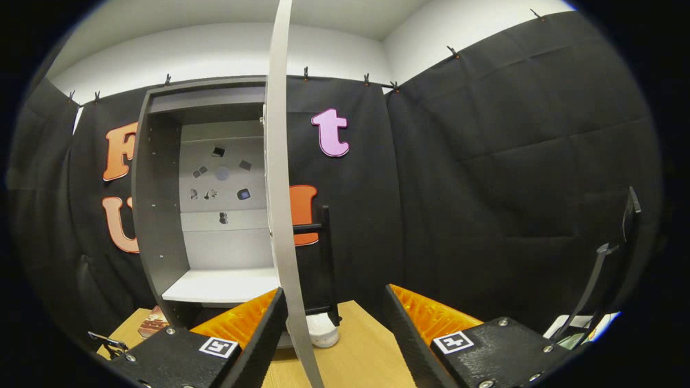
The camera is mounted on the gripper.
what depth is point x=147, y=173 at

0.362 meters

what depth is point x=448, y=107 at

0.811 meters

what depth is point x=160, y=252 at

0.386 meters

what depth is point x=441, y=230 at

0.856 meters

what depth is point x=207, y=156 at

0.563 meters

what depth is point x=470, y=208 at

0.753 meters

